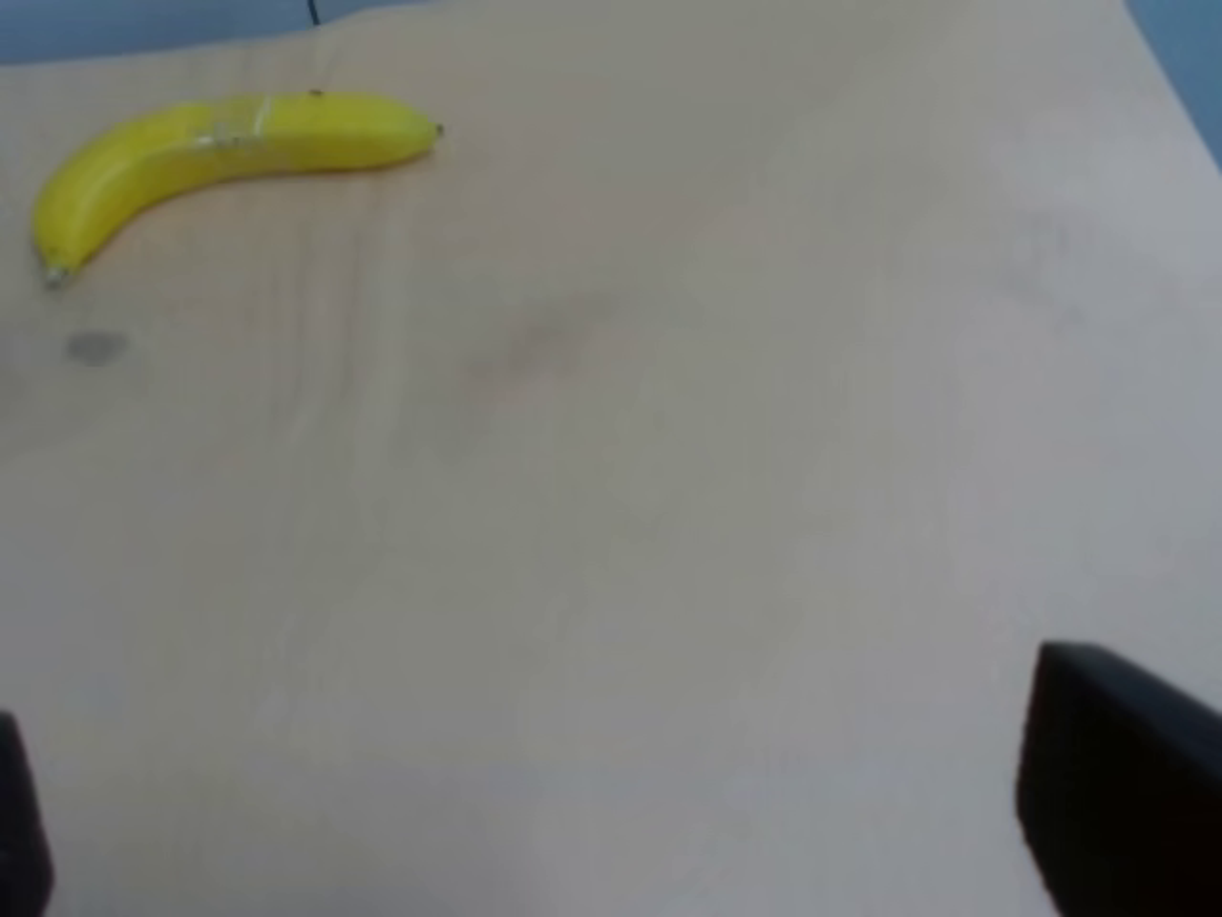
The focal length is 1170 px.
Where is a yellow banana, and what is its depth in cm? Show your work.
Location: (184, 148)
Edge pixels: (35, 223), (386, 99)
Size in the image = √((386 - 35)² + (223 - 99)²) = 372 px
Physical size ≈ 16.5 cm
Depth = focal length × physical size / size in the image = 1170 × 16.5 / 372 = 51.9 cm
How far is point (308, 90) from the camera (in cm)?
59.9
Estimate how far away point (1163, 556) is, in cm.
42.6
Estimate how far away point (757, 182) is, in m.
0.547
